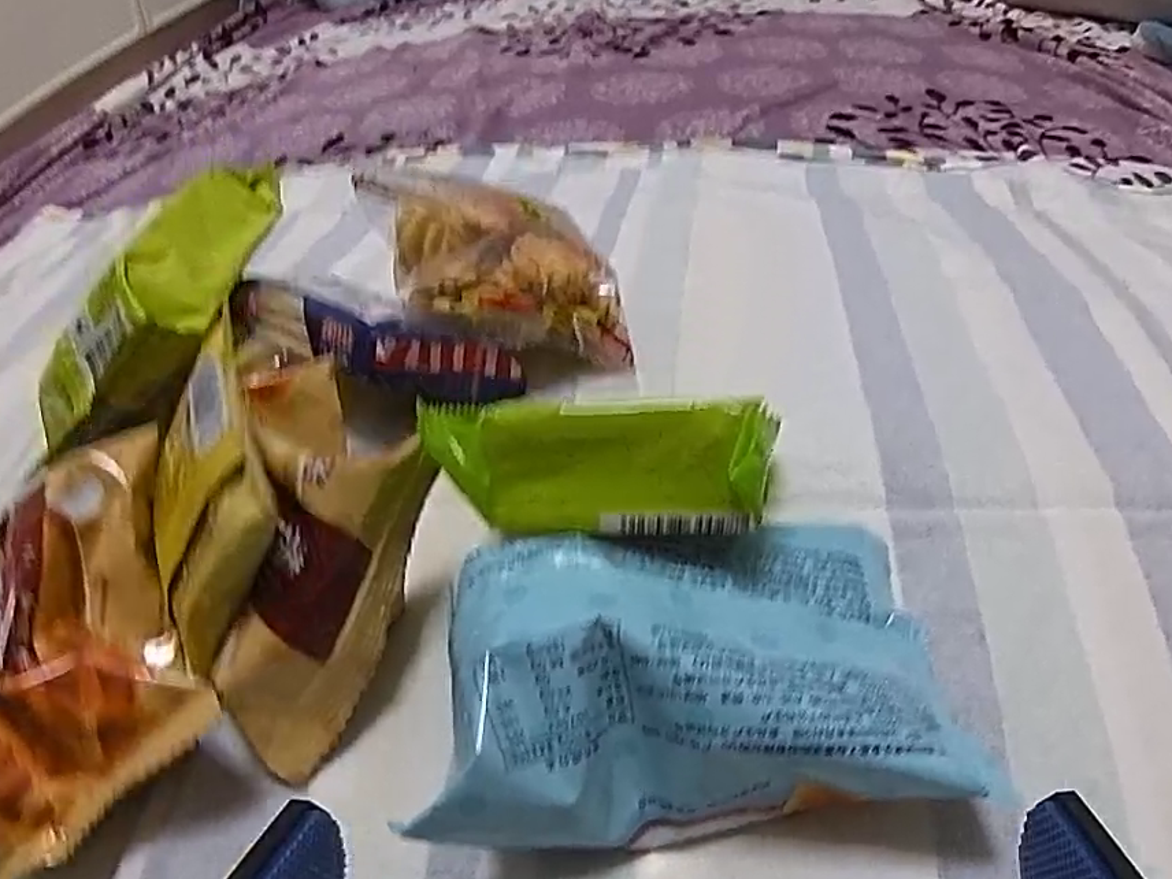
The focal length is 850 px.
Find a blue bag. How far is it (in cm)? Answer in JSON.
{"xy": [698, 689], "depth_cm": 13.4}
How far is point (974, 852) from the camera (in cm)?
14.5
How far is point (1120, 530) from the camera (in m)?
0.20
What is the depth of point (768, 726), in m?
0.13
